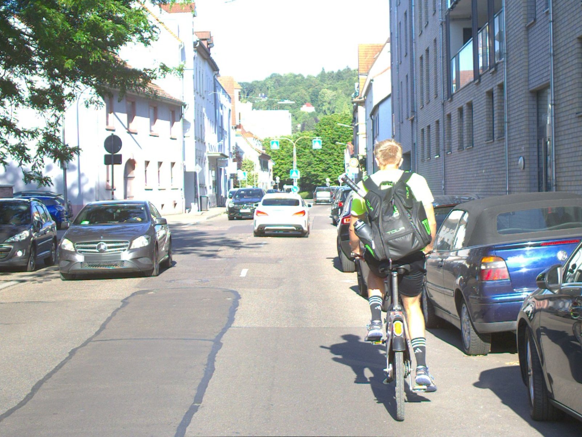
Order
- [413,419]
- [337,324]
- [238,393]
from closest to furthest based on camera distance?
[413,419]
[238,393]
[337,324]

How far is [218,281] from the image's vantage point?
69.1ft

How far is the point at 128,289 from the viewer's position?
775 inches

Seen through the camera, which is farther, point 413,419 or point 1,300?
point 1,300

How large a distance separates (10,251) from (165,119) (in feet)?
152

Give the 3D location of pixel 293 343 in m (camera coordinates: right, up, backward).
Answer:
(0.02, -1.25, -12.64)

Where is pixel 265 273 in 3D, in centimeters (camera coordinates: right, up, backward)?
(-48, -102, -2325)

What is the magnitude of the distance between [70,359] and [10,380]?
1.27 meters

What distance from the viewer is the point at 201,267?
81.9ft

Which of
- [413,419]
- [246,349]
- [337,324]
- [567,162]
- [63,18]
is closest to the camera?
[413,419]

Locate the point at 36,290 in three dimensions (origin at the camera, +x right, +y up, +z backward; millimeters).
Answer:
(-4198, -1185, -20581)

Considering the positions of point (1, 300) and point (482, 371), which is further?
point (1, 300)

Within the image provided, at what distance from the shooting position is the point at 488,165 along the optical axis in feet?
109

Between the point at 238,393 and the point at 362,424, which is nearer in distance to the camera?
the point at 362,424

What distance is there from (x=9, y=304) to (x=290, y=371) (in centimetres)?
840

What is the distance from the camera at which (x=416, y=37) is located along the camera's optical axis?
5807 cm

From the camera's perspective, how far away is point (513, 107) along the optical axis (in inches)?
1163

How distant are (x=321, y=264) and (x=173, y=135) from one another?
47461 mm

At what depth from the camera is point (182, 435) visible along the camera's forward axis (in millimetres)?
8032

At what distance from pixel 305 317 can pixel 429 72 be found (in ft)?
119

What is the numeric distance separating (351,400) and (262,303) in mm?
8025

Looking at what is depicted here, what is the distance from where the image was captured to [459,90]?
130 ft

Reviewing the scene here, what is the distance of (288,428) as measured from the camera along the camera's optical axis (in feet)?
26.6
